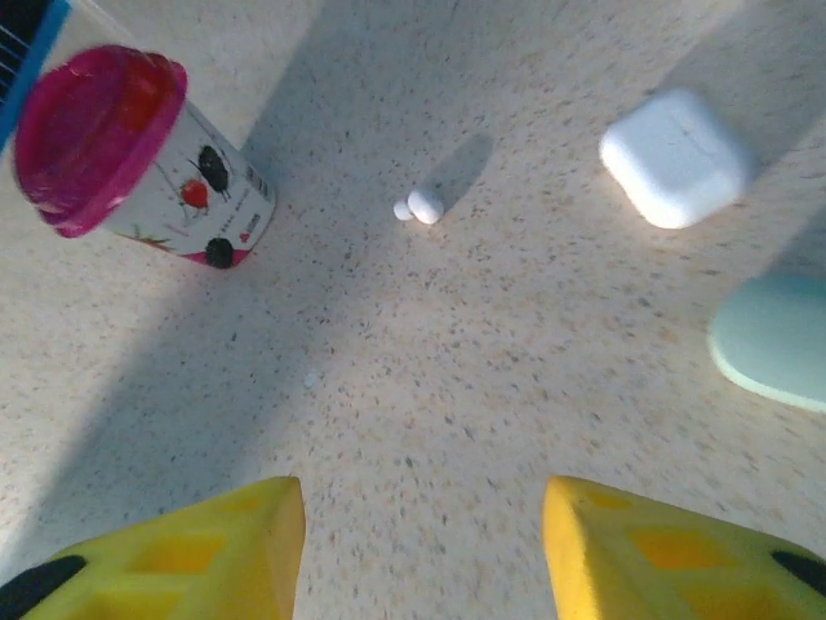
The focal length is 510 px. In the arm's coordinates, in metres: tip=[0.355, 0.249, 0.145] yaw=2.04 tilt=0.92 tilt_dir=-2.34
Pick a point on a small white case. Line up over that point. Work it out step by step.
Small white case: pixel (675, 158)
Going straight down, the gripper lands at: (550, 514)
Error right in the picture ≈ 0.070 m
Error up in the picture ≈ 0.132 m
Picture right, in the arm's axes = (cos(yaw), sin(yaw)) = (cos(2.04), sin(2.04)) = (-0.452, 0.892)
Picture up, in the arm's axes = (-sin(yaw), cos(yaw)) = (-0.892, -0.452)
Move = error right × picture right + error up × picture up = 0.070 × (-0.452, 0.892) + 0.132 × (-0.892, -0.452) = (-0.149, 0.003) m
Goal = tip + move = (0.355, 0.249) + (-0.149, 0.003) = (0.206, 0.252) m
Length of the move = √((-0.149)² + 0.003²) = 0.149 m
Already lined up (within 0.02 m)? 0.149 ≥ 0.02, so no
